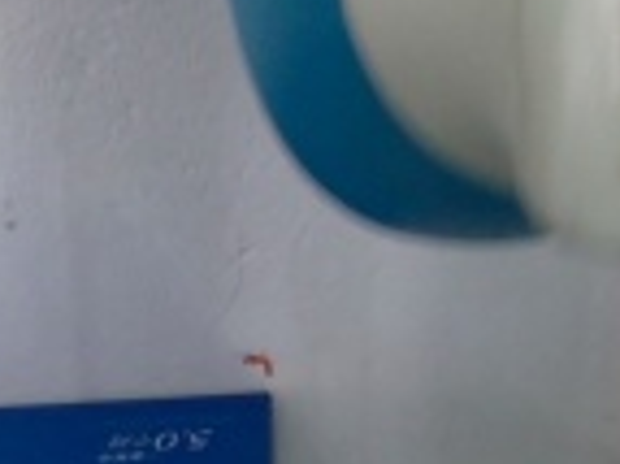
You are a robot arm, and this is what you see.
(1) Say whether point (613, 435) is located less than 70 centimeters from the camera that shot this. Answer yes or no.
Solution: yes
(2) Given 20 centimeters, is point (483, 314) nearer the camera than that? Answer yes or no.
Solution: no
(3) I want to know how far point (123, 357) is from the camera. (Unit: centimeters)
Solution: about 32 centimeters
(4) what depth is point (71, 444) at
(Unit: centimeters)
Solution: about 29 centimeters
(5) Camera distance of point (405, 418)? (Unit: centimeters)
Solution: about 33 centimeters
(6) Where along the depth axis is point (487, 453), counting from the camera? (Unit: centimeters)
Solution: about 34 centimeters
